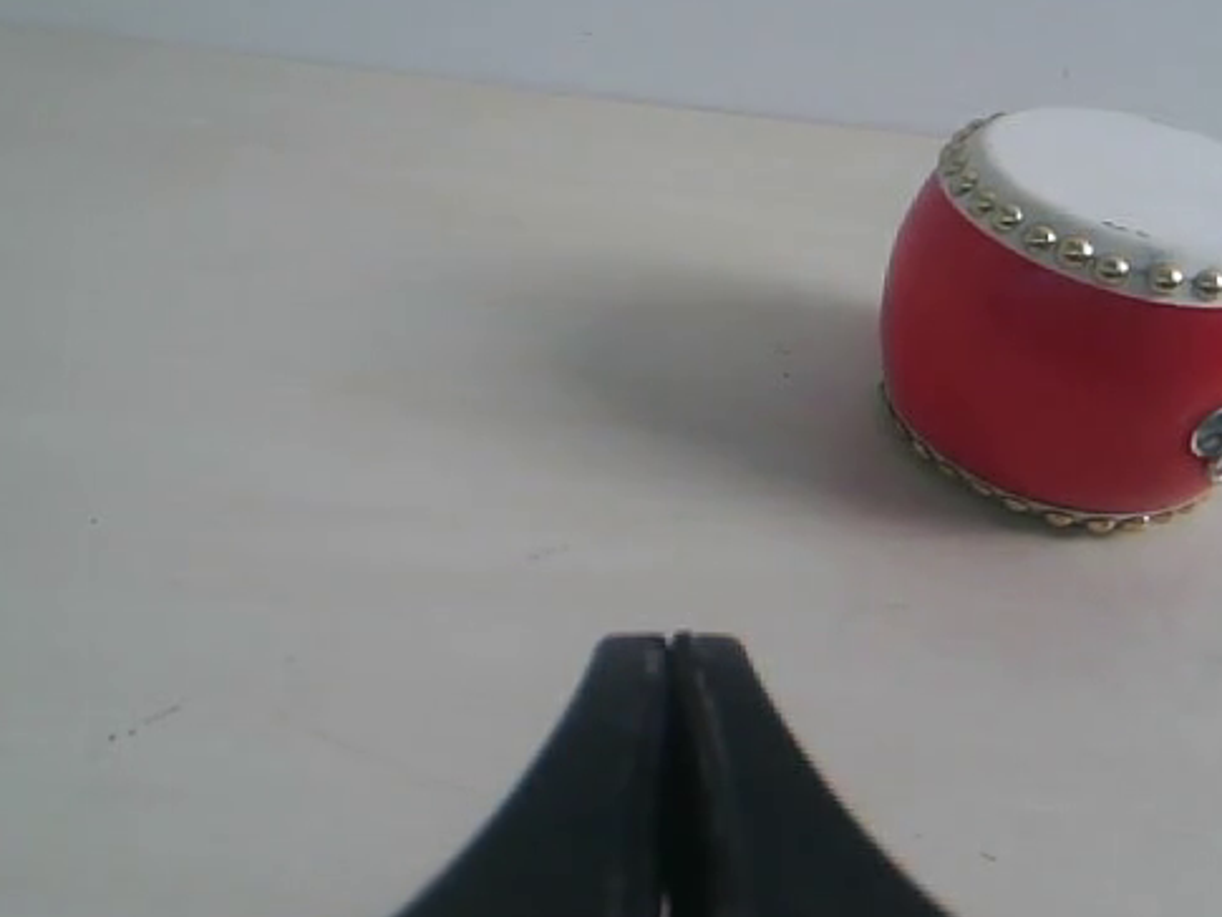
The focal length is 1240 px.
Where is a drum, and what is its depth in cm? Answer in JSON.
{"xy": [1102, 311], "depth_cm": 35.4}
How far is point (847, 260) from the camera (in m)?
0.544
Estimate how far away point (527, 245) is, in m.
0.526
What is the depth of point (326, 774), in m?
0.306
